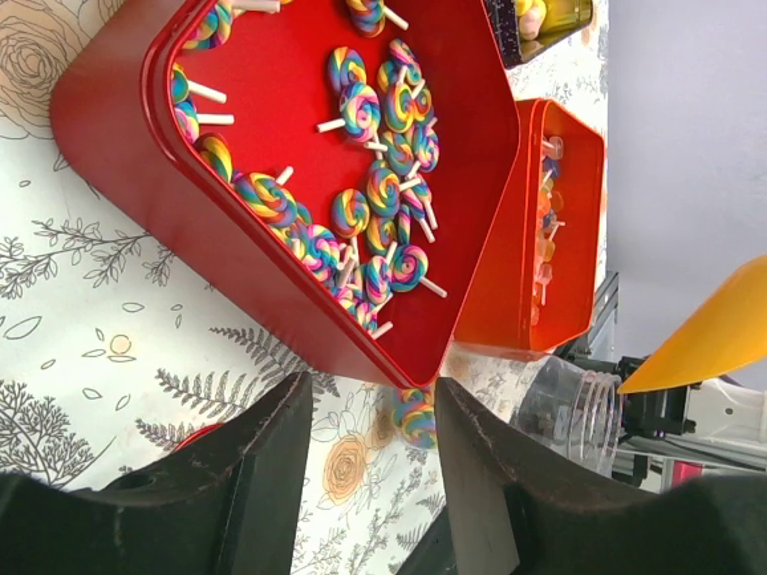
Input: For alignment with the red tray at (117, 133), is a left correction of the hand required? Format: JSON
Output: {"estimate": true}
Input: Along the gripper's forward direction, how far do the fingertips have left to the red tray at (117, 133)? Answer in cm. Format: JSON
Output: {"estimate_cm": 4.9}
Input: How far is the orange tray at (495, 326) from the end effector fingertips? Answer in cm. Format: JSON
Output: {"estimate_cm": 24.5}
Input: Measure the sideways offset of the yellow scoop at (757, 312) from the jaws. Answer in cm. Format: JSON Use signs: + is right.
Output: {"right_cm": 18.4}
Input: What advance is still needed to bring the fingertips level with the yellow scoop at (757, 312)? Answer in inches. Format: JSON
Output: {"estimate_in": 3.2}
